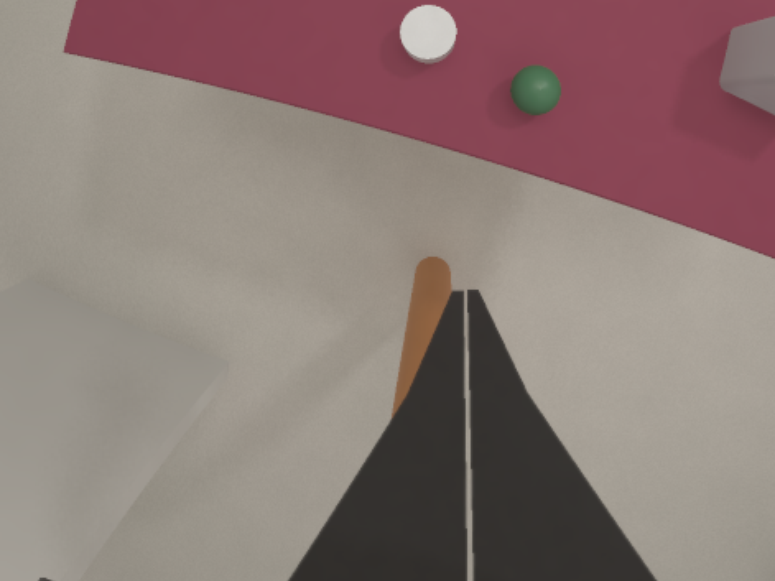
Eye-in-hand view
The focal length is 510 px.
Which of point <691, 61> and the ball at <535, 89> has the smaller distance to the fingertips? ball at <535, 89>
Which of point <431, 45> and point <736, 198> has the smaller distance to the fingertips? point <431, 45>
gripper to the cap at <428, 33>: go left or go right? left
For the gripper to line up with the cap at <428, 33>, what vertical move in the tool frame is needed in cm? Round it. Just the number. Count up as positive. 5
Going 50 cm along the direction the fingers point: short of the cap at <428, 33> still? Reply YES or NO. NO.
